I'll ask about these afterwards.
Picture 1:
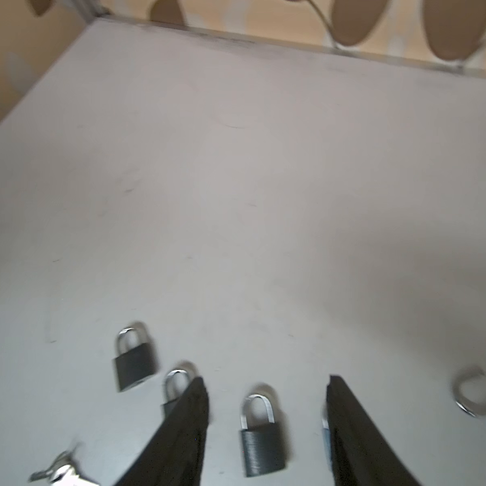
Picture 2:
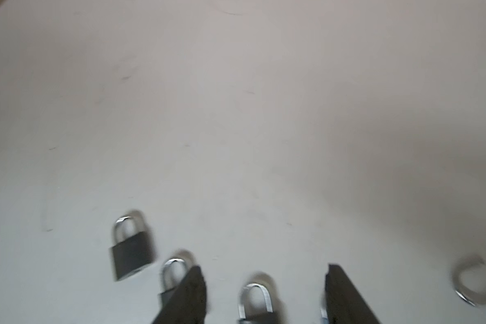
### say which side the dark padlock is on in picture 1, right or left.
left

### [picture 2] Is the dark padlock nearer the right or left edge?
left

